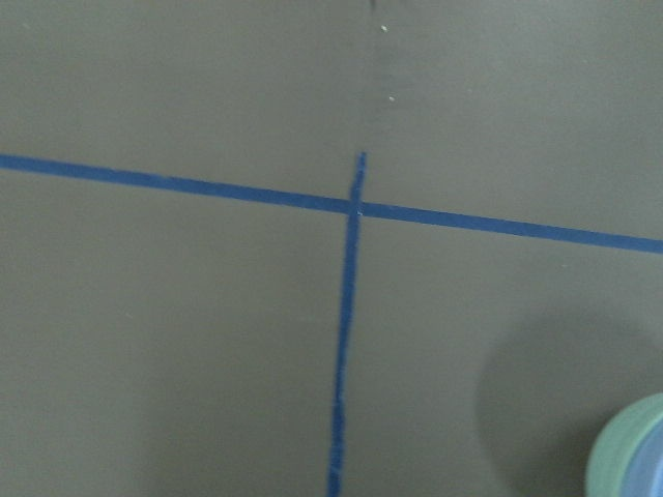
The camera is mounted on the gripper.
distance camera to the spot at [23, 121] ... 330 millimetres
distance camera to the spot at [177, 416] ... 331 millimetres
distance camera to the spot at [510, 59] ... 356 millimetres
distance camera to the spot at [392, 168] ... 347 millimetres
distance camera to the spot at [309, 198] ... 342 millimetres
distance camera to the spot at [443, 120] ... 350 millimetres
